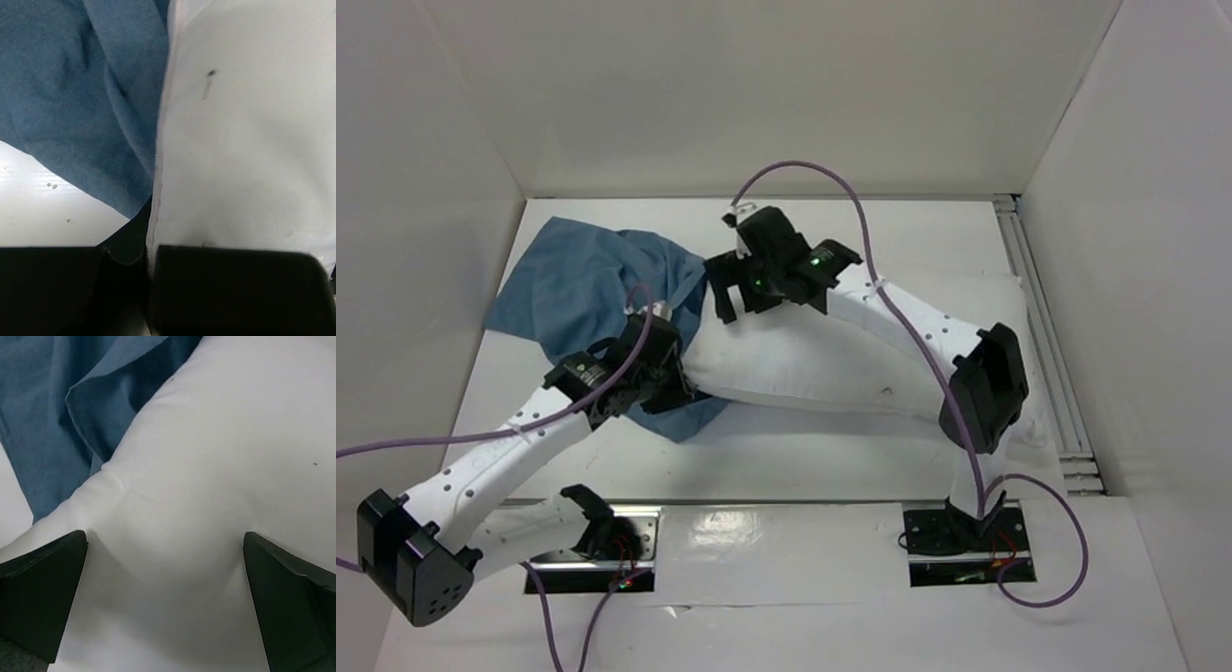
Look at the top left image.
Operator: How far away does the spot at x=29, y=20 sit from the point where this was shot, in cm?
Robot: 19.9 cm
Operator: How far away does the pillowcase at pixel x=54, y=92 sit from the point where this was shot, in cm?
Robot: 21.7 cm
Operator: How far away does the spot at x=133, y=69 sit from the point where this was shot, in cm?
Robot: 21.0 cm
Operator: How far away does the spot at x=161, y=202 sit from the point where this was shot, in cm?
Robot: 12.6 cm
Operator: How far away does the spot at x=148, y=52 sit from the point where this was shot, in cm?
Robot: 20.6 cm
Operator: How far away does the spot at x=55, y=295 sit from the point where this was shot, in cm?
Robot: 3.1 cm
